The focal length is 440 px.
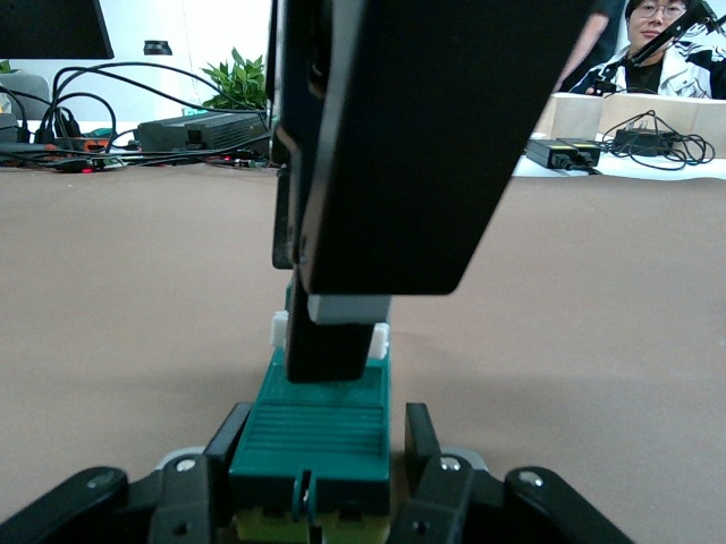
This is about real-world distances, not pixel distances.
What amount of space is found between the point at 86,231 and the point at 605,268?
1.383 ft

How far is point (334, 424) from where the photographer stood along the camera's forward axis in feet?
0.429

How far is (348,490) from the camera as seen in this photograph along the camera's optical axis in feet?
0.377

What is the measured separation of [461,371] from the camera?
8.04 inches

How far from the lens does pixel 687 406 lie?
182 mm

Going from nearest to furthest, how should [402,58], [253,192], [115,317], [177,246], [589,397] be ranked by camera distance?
[402,58] < [589,397] < [115,317] < [177,246] < [253,192]

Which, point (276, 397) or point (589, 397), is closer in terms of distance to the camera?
point (276, 397)

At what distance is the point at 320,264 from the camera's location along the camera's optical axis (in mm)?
102

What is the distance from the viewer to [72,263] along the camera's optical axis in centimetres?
31.7

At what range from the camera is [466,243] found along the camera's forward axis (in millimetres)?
105

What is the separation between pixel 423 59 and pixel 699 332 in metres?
0.241

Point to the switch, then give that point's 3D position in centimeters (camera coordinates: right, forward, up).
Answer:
(318,425), at (-1.4, 13.0, -4.4)

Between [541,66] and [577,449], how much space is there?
0.138m

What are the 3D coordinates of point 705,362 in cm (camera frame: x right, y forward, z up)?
(16.4, 21.1, -4.1)

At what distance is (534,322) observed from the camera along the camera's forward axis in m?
0.245

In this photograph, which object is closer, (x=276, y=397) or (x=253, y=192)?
(x=276, y=397)

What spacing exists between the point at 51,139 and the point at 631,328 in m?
0.862

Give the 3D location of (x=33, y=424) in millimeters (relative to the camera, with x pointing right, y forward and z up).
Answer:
(-131, 171, -58)
